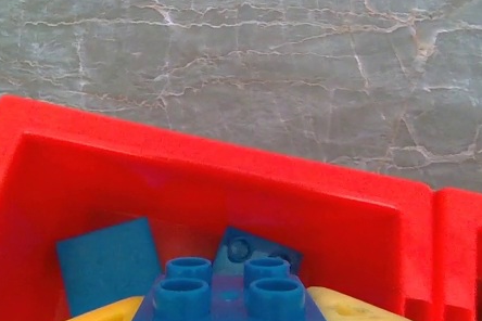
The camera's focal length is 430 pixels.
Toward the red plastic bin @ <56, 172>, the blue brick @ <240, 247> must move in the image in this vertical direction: up.
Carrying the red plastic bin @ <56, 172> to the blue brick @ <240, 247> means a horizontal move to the right in the frame.
